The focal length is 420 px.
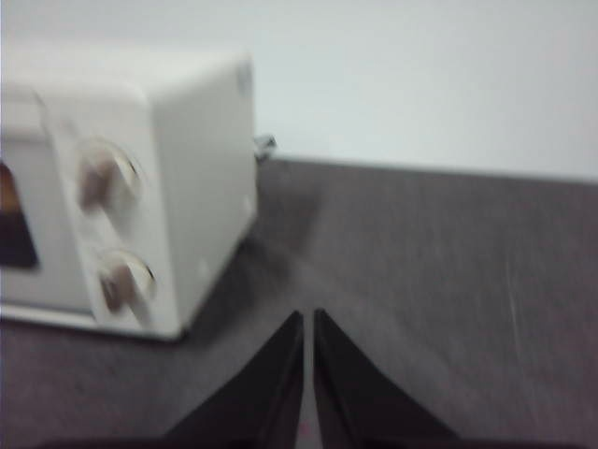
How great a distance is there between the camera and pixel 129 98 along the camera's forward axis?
0.224 m

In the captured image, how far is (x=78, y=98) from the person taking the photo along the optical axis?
0.745ft

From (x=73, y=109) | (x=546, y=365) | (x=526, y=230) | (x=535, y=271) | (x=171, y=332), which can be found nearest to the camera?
(x=73, y=109)

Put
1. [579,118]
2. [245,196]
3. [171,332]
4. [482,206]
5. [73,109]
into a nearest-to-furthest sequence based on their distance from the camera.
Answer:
1. [73,109]
2. [171,332]
3. [245,196]
4. [482,206]
5. [579,118]

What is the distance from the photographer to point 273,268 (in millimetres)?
432

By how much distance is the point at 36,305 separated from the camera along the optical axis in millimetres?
312

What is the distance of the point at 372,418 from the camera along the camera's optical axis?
7.0cm

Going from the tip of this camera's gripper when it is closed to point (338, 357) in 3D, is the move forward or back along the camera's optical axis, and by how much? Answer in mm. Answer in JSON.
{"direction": "back", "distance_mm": 32}

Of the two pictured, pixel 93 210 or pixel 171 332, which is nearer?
pixel 93 210

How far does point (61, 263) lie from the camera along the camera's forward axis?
28.6 cm

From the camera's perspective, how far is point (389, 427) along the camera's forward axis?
0.068m

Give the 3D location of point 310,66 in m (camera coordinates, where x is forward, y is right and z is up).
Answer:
(0.662, 0.006, 0.245)

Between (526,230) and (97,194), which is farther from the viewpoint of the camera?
(526,230)

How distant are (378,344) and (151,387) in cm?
17.4

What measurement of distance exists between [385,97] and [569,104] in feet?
0.893

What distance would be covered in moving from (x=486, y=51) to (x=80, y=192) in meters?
0.593

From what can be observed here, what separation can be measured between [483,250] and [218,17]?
508 millimetres

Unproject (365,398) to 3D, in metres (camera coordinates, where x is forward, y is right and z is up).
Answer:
(0.076, 0.011, -0.032)

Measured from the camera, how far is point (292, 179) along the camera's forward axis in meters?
0.652

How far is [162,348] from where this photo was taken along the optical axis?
327 millimetres

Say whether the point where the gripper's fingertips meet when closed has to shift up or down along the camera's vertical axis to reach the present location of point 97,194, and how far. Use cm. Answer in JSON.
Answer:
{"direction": "up", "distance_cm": 4.6}

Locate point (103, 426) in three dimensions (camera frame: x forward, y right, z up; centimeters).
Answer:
(26.7, -12.8, -12.8)

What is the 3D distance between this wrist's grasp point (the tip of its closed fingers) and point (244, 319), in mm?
250

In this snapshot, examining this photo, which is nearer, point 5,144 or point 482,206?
point 5,144

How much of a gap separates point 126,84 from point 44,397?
0.215m

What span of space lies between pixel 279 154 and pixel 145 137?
0.518 metres

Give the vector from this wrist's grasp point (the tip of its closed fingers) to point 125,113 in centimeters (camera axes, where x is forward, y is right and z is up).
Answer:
(10.4, -9.8, 8.8)
